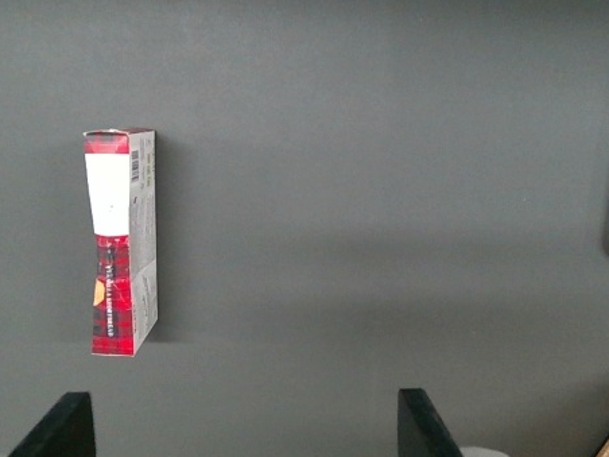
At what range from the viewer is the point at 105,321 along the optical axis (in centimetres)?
46.2

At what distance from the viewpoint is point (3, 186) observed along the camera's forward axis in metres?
0.52

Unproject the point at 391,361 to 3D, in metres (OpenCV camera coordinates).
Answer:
(0.095, 0.146, 0.578)

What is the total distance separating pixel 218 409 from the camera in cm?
57.8

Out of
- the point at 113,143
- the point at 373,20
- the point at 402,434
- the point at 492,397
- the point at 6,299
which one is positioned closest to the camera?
the point at 402,434

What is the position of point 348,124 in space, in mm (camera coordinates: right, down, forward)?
(43, -104, 524)

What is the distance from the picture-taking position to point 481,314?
57.3 centimetres

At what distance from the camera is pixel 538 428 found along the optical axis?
605 mm

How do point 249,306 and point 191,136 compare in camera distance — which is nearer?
point 191,136

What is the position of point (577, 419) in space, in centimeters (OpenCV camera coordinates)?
(30.9, 21.7, 60.5)

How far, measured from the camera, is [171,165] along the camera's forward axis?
1.712 ft

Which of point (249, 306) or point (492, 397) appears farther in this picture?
point (492, 397)

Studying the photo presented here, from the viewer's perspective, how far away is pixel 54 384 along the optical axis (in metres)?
0.58

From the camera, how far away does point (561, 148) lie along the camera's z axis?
1.775 feet

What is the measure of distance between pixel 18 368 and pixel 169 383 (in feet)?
0.54

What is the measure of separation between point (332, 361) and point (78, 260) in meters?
0.29

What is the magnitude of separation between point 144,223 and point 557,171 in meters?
0.42

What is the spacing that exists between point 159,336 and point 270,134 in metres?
0.25

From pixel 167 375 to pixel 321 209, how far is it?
0.25 metres

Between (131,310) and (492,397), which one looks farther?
(492,397)

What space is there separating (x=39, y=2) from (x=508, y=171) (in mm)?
490

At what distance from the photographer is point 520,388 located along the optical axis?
592 millimetres

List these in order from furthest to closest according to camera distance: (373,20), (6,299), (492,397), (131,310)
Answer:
(492,397) > (6,299) > (373,20) > (131,310)
